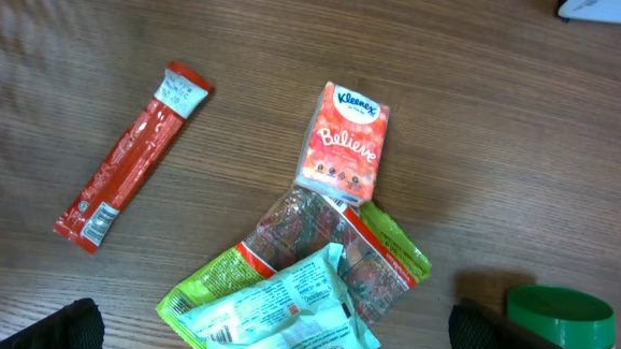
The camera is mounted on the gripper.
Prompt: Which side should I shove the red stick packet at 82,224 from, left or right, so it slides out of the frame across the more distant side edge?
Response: left

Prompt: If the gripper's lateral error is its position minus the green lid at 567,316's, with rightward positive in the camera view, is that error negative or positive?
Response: negative

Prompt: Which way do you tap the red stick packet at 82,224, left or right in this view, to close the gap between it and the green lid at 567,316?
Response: right

